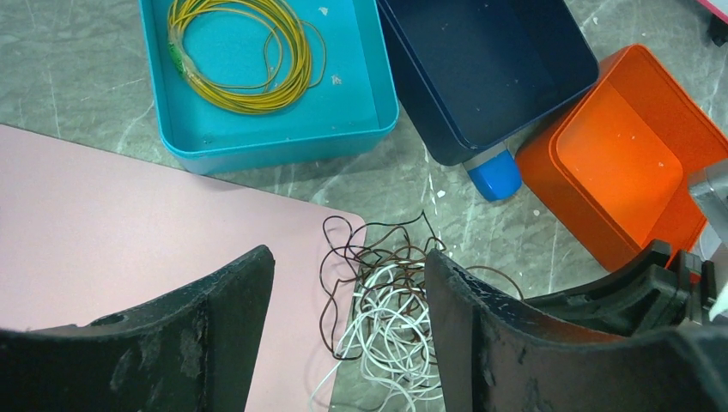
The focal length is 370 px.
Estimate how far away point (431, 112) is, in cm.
33.5
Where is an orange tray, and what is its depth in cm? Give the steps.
Pixel: (608, 165)
Edges: (567, 228), (697, 107)
Size in pixels = √((697 - 567)² + (228 - 107)²) = 178 px
Physical size ≈ 19.7 cm
Distance = focal length × physical size / size in pixels = 370 × 19.7 / 178 = 40.9 cm
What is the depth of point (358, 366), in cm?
32.7
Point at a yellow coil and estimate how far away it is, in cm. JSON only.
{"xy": [271, 19], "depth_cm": 34.1}
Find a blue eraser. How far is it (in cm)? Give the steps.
Pixel: (496, 175)
Edges: (478, 189), (517, 167)
Size in pixels = √((517 - 478)² + (189 - 167)²) = 45 px
Physical size ≈ 4.4 cm
Distance = focal length × physical size / size in pixels = 370 × 4.4 / 45 = 36.2 cm
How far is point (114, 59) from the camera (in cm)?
30.9
